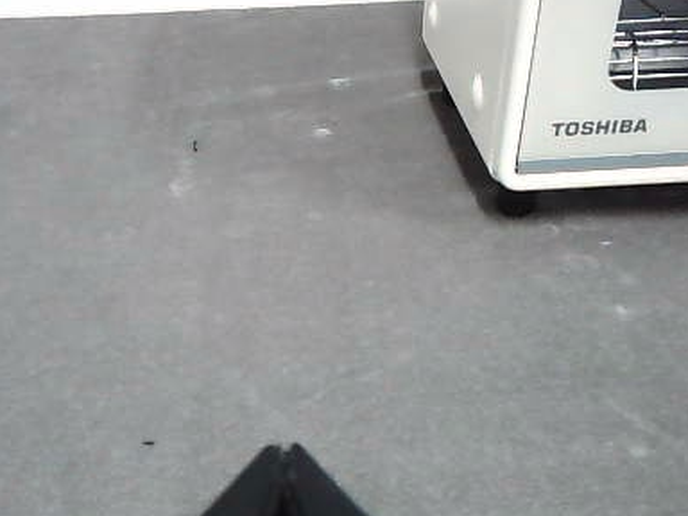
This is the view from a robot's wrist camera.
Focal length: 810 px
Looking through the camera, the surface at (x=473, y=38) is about 42.1 cm away.
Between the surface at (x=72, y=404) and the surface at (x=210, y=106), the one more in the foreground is the surface at (x=72, y=404).
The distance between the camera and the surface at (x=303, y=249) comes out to 37.8 cm.
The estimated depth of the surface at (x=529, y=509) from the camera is 25.2 cm.
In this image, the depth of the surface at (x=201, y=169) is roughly 44.8 cm.
